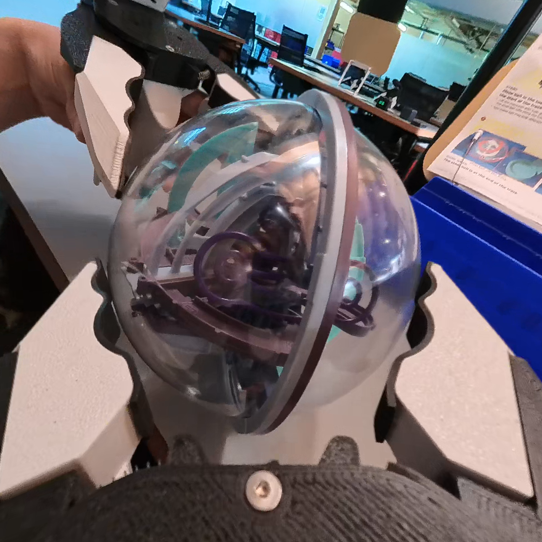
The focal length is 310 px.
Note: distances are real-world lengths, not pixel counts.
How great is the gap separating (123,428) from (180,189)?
78 millimetres

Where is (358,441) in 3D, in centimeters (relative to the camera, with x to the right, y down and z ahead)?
(5.9, 11.5, 20.5)

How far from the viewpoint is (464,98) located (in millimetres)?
835

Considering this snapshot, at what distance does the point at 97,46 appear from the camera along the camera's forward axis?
159mm

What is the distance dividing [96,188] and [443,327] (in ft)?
1.13

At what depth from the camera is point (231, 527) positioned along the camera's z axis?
4.5 cm

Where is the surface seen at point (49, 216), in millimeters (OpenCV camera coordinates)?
(-194, -46, 265)

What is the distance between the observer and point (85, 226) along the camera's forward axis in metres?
0.27

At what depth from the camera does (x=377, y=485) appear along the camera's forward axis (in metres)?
0.05

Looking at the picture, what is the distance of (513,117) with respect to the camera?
489 mm

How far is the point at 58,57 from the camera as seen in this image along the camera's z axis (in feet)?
0.62

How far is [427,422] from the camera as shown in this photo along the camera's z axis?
0.06 meters

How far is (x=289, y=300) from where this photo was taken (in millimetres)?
97

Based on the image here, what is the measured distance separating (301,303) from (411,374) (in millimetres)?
36

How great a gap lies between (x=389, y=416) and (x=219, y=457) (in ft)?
0.43

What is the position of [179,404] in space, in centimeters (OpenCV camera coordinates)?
(-5.5, 8.1, 18.1)

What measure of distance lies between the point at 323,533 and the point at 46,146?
1.451ft
